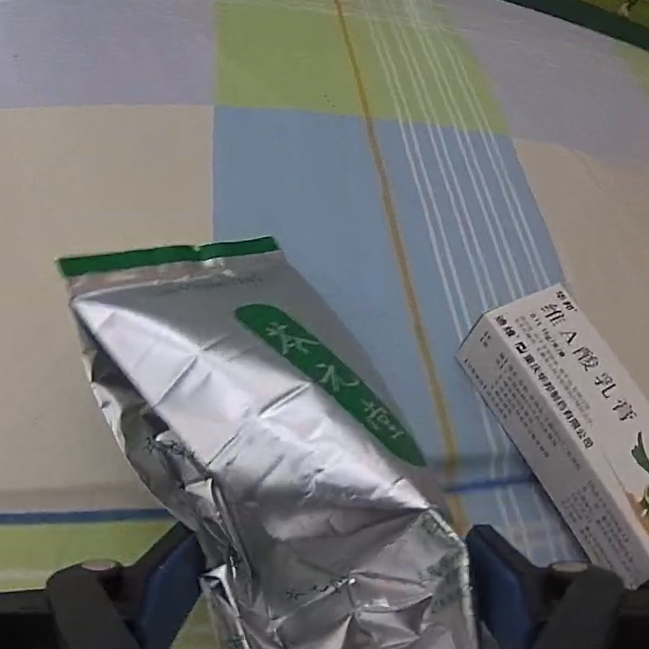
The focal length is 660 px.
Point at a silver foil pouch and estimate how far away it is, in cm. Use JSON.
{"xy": [249, 411], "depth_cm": 13.1}
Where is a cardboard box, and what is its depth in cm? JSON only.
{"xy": [580, 423], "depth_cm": 19.3}
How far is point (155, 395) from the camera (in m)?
0.13
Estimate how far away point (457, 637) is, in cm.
11.6
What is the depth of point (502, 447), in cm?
21.4
